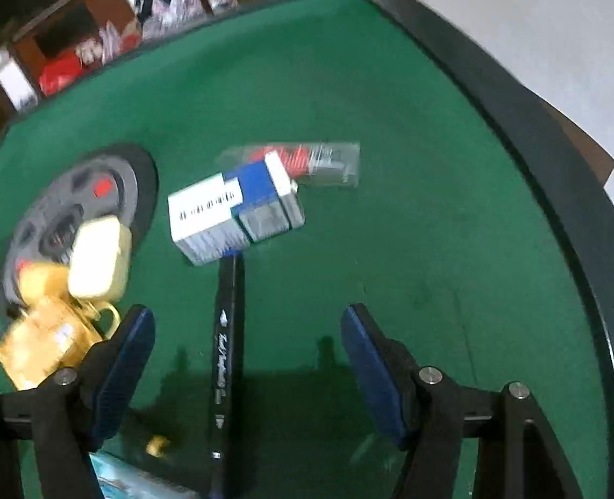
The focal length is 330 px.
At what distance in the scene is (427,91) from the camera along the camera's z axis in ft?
0.862

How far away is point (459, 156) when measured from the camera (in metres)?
0.220

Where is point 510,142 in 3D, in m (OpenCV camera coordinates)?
(0.160, -0.076, 0.211)

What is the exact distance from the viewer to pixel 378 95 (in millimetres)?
270

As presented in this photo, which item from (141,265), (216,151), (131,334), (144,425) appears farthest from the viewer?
(216,151)

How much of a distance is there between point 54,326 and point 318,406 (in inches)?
6.50

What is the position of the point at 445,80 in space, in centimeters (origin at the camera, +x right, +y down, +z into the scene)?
(13.8, -15.3, 26.6)

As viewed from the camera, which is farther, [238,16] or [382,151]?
[238,16]

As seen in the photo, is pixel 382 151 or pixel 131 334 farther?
pixel 382 151

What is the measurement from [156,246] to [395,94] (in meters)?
0.240

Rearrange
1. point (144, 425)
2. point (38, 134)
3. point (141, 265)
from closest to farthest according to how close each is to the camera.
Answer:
point (144, 425) < point (141, 265) < point (38, 134)

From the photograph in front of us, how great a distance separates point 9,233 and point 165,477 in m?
0.360

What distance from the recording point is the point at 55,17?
128.7 cm

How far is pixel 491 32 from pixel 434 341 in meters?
1.357

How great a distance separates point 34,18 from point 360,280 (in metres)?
2.481

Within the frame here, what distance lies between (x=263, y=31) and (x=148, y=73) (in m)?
0.189

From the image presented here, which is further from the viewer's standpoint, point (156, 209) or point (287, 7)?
point (287, 7)

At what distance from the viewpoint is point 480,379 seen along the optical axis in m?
0.148

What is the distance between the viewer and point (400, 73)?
28.3 cm

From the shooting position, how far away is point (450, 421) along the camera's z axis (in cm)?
6.5

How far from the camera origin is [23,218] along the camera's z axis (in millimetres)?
298

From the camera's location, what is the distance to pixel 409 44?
310 mm

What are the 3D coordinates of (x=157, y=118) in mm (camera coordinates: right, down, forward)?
(-166, -150, 329)
